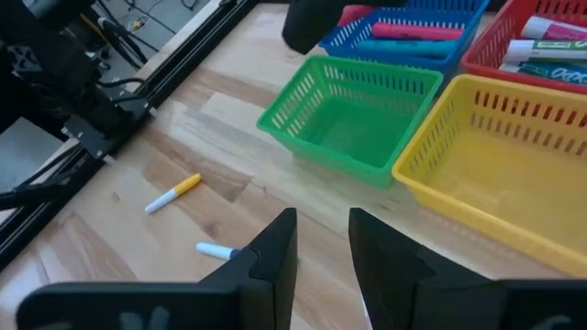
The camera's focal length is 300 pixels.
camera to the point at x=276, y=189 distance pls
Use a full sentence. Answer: From the viewpoint of this photo, the point at x=276, y=189 is 33 centimetres away.
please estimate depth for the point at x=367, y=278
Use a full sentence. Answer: From the look of it, the point at x=367, y=278 is 9 centimetres from the camera.
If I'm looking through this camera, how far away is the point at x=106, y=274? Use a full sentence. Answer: Seen from the camera, the point at x=106, y=274 lies at a depth of 36 centimetres.
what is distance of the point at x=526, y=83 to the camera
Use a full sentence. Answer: Relative to the camera, the point at x=526, y=83 sits at a depth of 23 centimetres.
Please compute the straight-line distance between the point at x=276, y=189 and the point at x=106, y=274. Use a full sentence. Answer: The point at x=276, y=189 and the point at x=106, y=274 are 24 centimetres apart.
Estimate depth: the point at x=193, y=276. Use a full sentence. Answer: From the lens, the point at x=193, y=276 is about 31 centimetres away.
